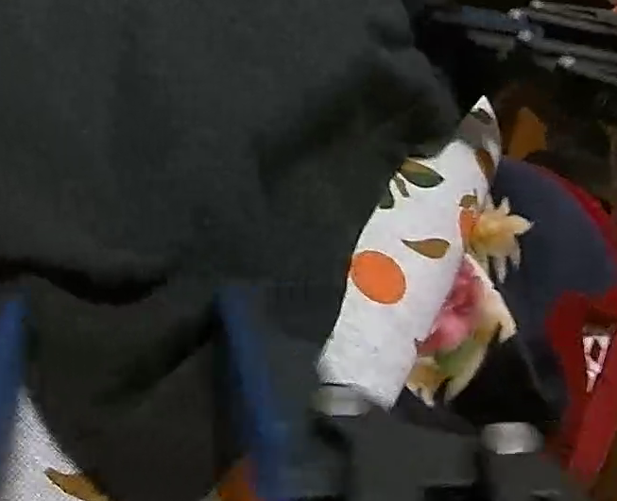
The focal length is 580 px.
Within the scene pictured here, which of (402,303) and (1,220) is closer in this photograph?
(1,220)

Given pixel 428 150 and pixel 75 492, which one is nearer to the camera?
pixel 75 492

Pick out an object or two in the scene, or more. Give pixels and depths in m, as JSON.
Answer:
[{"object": "dark green-black knitted garment", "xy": [62, 8], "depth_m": 0.162}]

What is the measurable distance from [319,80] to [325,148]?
0.02 metres

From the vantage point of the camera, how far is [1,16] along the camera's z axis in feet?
0.49

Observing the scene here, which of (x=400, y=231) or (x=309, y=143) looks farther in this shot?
(x=400, y=231)

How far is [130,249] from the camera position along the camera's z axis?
0.455ft

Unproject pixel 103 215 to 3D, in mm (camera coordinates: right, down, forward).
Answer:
(-51, -8, 140)

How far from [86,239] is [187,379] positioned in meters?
0.04

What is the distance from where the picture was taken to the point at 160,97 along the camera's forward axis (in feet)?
0.53

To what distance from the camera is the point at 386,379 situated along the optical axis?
7.37 inches

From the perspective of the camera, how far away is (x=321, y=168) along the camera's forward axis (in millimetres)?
193

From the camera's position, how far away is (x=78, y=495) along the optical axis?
117 mm

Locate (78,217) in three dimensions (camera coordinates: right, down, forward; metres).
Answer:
(-0.056, -0.008, 0.136)

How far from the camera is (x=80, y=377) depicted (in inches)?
4.87

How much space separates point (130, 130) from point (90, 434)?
8.3cm

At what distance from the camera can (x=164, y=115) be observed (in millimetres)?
160
